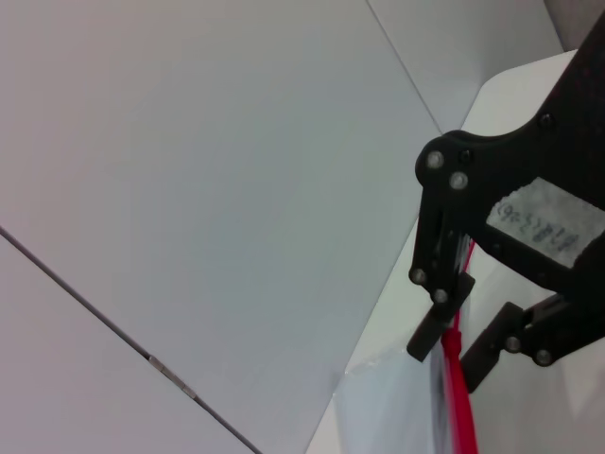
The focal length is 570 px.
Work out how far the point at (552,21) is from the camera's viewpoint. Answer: 85.7 centimeters
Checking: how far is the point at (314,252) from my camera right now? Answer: 47.5 centimeters
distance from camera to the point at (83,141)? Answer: 34.5 centimeters
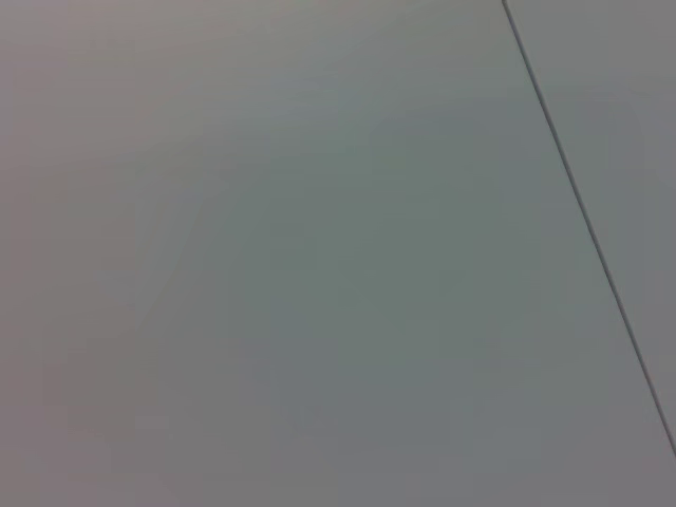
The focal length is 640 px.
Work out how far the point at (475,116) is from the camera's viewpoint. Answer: 43.4 centimeters
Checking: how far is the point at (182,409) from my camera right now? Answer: 36.3 centimeters
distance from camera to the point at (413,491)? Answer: 36.8 centimeters
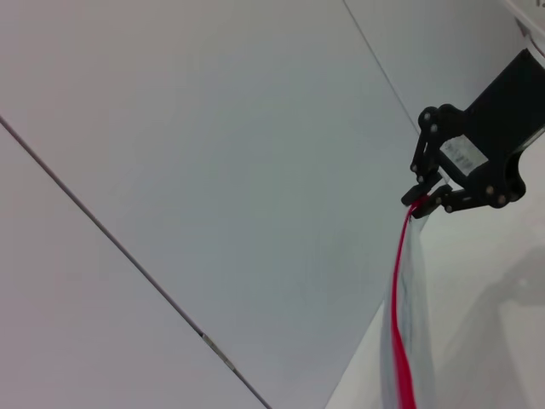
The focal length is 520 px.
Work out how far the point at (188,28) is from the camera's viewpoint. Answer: 45.4 centimeters
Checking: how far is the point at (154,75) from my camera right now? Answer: 42.9 centimeters
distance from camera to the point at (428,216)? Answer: 66.5 centimeters
